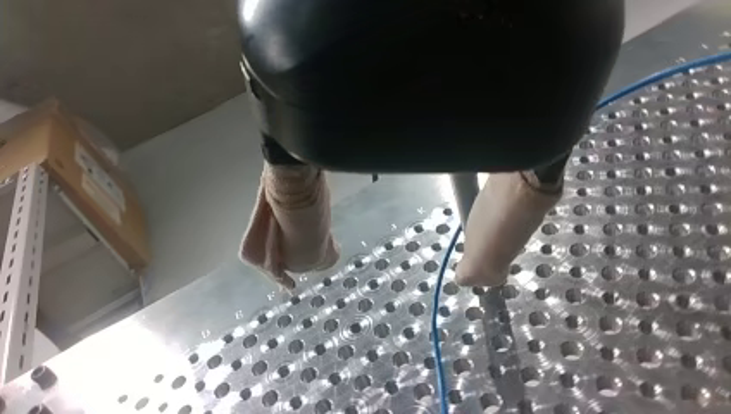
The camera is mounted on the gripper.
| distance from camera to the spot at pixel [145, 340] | 0.299 m |
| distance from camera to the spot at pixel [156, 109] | 2.252 m |
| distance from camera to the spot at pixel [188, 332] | 0.293 m |
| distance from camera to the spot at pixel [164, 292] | 1.473 m |
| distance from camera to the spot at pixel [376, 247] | 0.298 m |
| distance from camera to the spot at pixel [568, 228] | 0.265 m |
